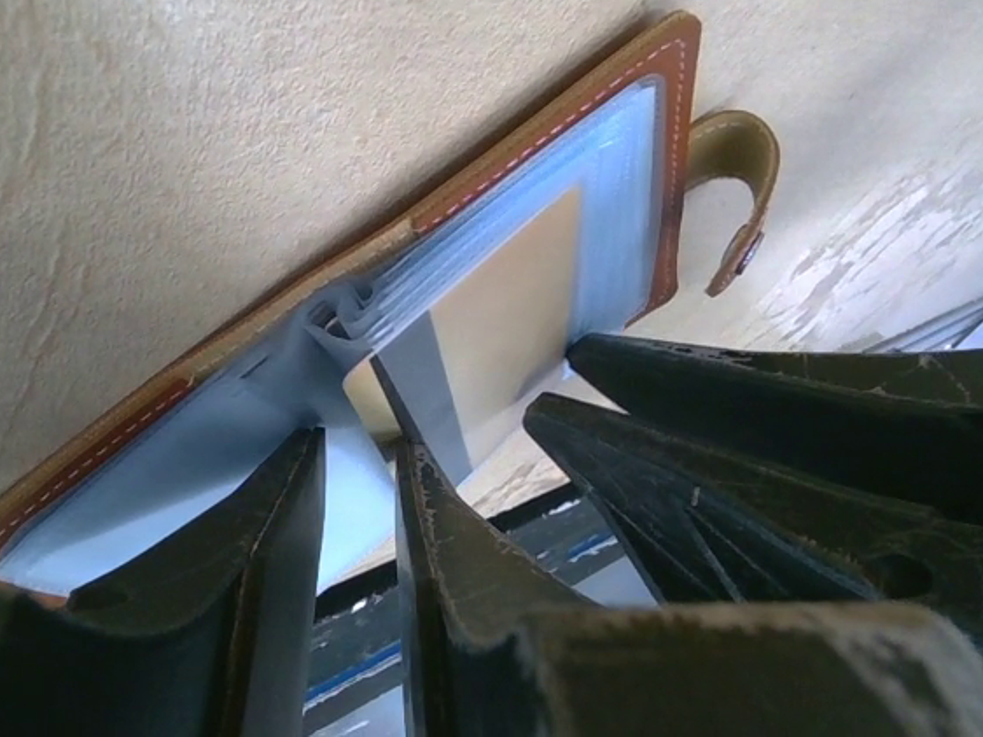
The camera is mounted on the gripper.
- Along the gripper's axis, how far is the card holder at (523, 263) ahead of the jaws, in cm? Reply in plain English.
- Projected onto the approach axis, the distance from the fingertips to the card holder at (523, 263) comes to 2.3 cm.
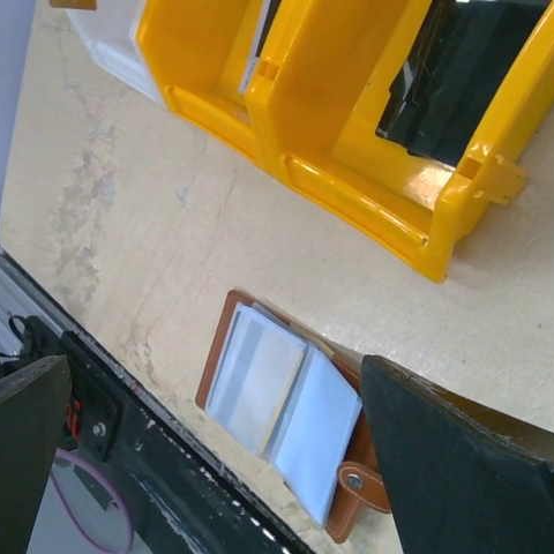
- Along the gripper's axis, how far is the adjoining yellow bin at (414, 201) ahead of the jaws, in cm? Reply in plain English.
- Projected onto the approach axis, the distance from the fingertips to the adjoining yellow bin at (414, 201) comes to 14.5 cm.
